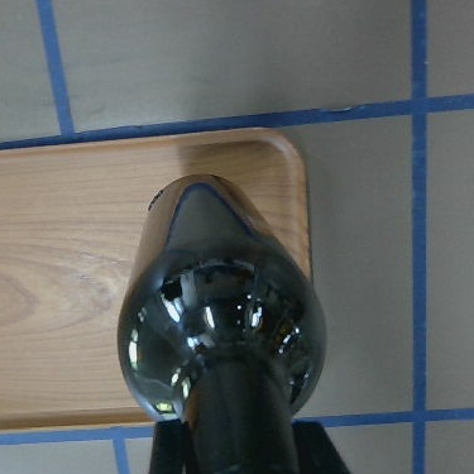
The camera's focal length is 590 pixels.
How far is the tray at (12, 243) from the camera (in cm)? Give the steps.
Actual span: about 22.5 cm
Edges: (86, 144), (110, 423)
Span in pixels = sqrt((110 - 86)^2 + (423 - 144)^2) = 280 px
Depth = focal length * actual span / span in pixels = 590 * 22.5 / 280 = 47.4 cm
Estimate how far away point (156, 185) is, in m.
0.42
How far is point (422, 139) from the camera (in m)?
0.40
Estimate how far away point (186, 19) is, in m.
0.39
